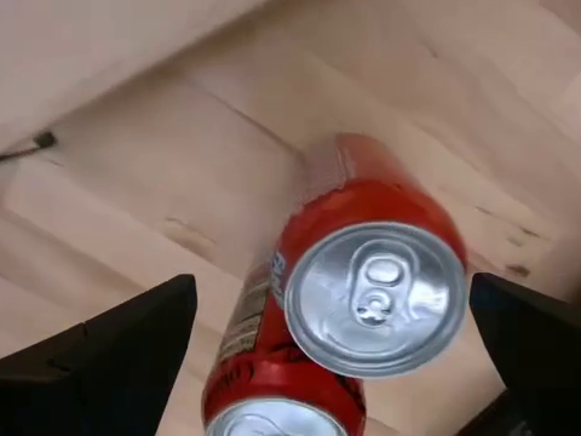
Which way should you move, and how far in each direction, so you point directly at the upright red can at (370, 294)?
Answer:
0.3 inches right; 0.1 inches down
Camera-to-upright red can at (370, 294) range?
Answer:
4.2 inches
